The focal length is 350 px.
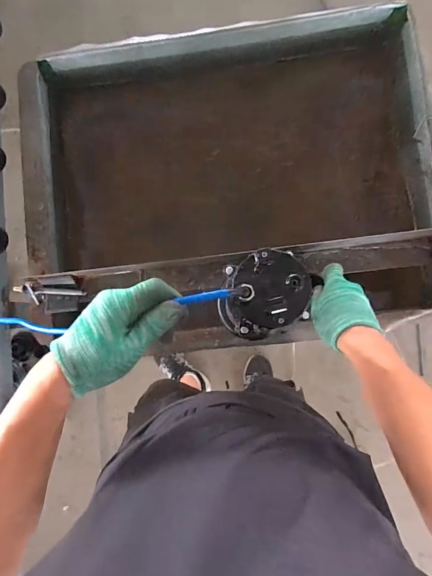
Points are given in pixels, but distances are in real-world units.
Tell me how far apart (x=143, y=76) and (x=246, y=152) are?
27.7cm

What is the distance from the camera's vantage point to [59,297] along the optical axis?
0.626 metres

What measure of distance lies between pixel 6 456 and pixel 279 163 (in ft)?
2.519

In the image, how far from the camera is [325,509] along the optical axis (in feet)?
0.818

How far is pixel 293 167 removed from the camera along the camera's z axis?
829 millimetres

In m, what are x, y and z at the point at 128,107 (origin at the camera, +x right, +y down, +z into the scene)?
(-0.198, -0.399, 0.786)

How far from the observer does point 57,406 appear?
0.314 metres

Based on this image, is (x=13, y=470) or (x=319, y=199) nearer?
(x=13, y=470)

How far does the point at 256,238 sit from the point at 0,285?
0.571 metres

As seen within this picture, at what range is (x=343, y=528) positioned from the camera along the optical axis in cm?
23.2

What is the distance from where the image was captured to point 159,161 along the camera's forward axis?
32.99 inches

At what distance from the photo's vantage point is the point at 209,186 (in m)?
0.859

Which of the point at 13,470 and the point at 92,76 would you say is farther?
the point at 92,76

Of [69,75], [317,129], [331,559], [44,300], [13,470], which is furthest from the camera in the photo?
[317,129]

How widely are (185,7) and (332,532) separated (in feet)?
5.085

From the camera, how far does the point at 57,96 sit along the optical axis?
0.721 metres

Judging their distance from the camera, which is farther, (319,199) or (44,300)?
(319,199)

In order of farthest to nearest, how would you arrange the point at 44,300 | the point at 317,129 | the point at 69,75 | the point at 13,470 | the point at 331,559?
the point at 317,129, the point at 69,75, the point at 44,300, the point at 13,470, the point at 331,559

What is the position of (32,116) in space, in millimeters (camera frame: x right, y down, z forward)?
(-351, -324, 660)

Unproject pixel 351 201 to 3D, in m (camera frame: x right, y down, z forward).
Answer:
(0.301, -0.192, 0.810)

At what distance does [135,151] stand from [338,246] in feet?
1.687

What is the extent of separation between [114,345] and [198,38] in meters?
0.644

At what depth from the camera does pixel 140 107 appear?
0.793 m
